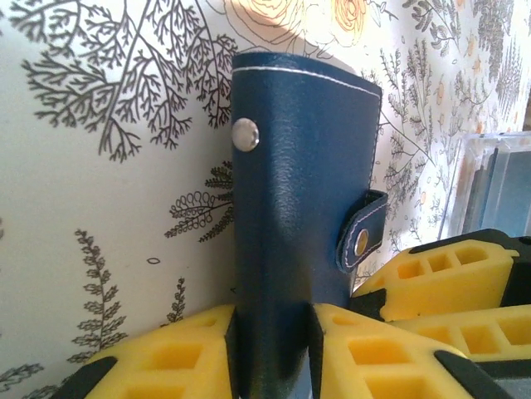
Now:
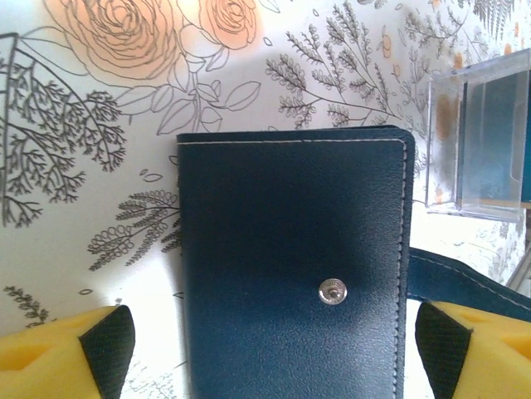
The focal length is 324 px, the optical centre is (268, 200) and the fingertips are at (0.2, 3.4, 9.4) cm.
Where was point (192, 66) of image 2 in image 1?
[308, 47]
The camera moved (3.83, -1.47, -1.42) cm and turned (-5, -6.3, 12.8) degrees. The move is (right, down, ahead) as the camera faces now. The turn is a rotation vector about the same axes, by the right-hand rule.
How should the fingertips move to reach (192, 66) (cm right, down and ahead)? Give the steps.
Same point in image 1: (308, 47)
Lens distortion: small
With the camera's turn undone = (308, 47) rotated by (5, 6.3, -12.8) degrees = (307, -1)
Shift in x = 307 - 192 = 115 px
Pixels from centre = 307 - 268 = 39 px
Depth = (focal length * move right - pixels from centre * move ahead) / shift = (324 * 3.83 - 39 * (-1.42)) / 115 = (1240.92 - (-55.38)) / 115 = 1296.3 / 115 = 11.3 cm
Right of the camera = (x - centre x) * depth / focal length = (192 - 268) * 11.3 / 324 = -2.7 cm
Down from the camera = (y - centre y) * depth / focal length = (66 - 200) * 11.3 / 324 = -4.7 cm
From the fingertips = (right, down, depth) - fingertips = (-2.7, -4.7, 11.3) - (0.2, 3.4, 9.4) = (-2.9, -8.1, 1.9) cm
Would closing now pinch that exact spot? no
